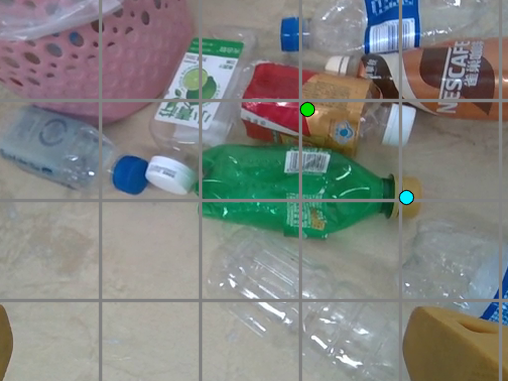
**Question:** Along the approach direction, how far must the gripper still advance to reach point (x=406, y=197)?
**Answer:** 171 millimetres

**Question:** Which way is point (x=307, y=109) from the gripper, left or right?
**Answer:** Right

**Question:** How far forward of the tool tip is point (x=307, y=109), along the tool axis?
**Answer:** 216 millimetres

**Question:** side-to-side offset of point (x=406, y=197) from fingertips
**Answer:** 136 millimetres to the right

